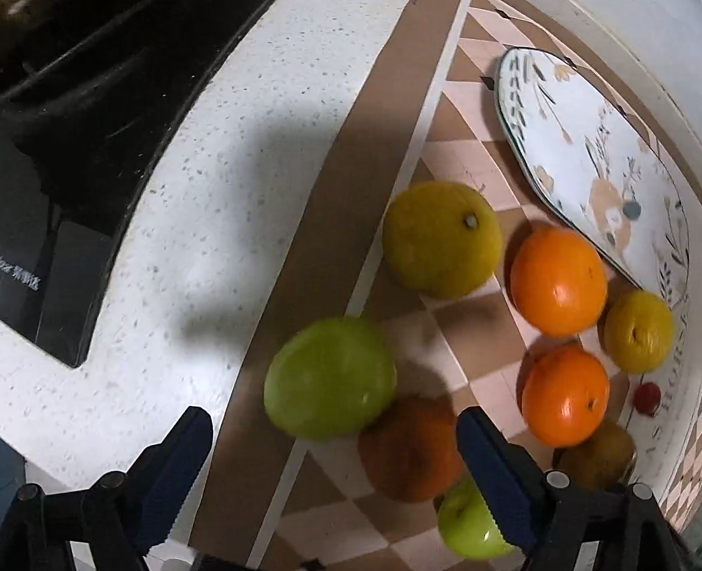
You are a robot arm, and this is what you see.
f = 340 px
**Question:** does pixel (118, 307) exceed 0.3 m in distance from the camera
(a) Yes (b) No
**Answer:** b

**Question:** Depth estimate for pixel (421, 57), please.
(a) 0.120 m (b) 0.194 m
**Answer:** b

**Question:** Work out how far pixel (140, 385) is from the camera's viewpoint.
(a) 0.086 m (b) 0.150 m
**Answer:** b

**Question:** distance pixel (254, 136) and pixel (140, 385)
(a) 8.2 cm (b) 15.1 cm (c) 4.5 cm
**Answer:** b

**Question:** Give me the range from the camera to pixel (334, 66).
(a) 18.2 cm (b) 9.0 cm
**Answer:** a

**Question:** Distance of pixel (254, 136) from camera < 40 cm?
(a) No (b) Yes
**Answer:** b

